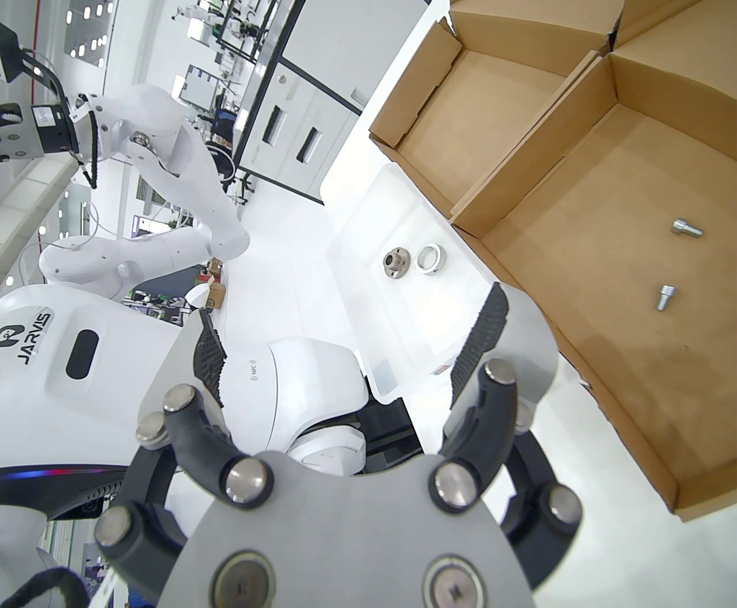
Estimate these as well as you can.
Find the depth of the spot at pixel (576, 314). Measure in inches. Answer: In camera coordinates, the spot at pixel (576, 314) has a depth of 10.5 in.
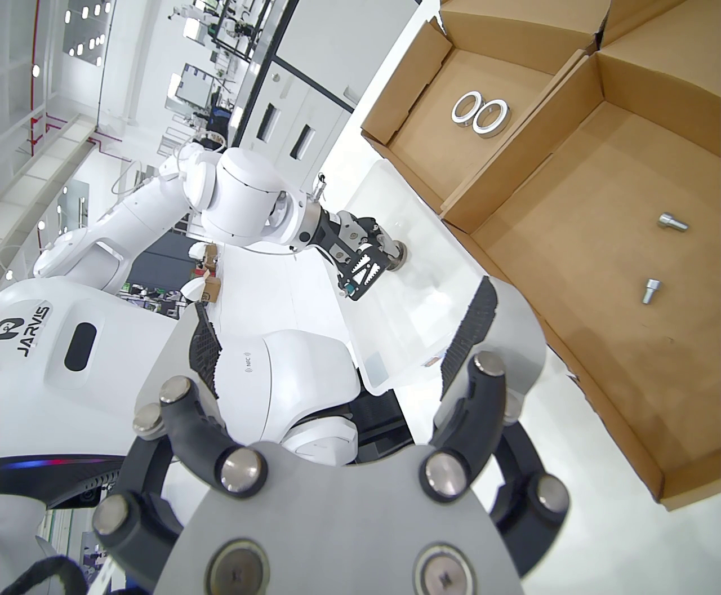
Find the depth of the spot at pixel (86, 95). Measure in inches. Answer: In camera coordinates, the spot at pixel (86, 95) has a depth of 203.6 in.
